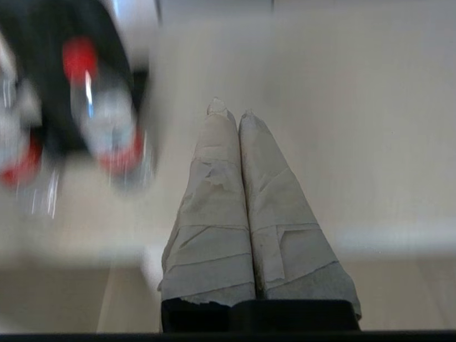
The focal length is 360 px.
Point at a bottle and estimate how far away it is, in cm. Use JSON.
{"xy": [114, 136], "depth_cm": 40.3}
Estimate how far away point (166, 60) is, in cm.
71.0
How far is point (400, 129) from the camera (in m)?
0.508
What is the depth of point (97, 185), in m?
0.512
